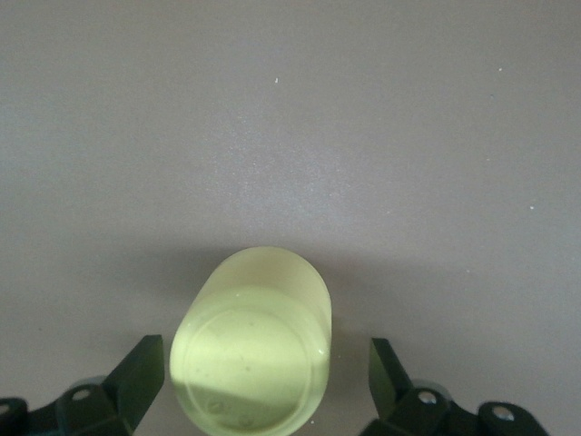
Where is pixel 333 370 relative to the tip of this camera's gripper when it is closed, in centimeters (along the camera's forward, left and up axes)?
(3.6, -3.4, -2.6)

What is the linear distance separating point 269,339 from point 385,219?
11.2 cm

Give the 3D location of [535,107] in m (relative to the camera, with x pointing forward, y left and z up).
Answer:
(0.203, -0.141, 0.065)

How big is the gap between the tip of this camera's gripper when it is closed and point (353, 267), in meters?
0.067

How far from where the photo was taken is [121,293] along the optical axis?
0.659 feet

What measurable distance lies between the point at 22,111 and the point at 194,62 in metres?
0.105

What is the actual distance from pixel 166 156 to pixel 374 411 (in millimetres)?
189

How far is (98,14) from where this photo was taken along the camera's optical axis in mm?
205

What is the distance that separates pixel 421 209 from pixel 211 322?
138 millimetres

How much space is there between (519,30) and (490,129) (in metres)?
0.061

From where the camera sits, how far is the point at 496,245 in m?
0.201

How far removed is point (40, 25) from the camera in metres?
0.205

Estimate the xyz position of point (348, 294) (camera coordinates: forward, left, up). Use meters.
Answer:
(0.200, -0.032, -0.043)

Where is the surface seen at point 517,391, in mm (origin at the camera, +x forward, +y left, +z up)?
(199, -128, -98)

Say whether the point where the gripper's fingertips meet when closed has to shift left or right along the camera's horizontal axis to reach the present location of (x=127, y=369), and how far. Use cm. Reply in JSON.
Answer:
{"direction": "left", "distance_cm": 4.7}

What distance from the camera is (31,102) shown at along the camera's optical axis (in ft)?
0.668

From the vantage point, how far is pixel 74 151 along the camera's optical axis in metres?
0.203

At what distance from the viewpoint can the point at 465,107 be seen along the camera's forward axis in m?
0.203

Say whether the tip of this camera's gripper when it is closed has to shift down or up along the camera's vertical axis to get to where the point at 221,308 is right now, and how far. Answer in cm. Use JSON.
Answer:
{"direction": "up", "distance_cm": 3.0}

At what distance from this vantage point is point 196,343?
11.7cm

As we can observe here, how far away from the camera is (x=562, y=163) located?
0.663 ft
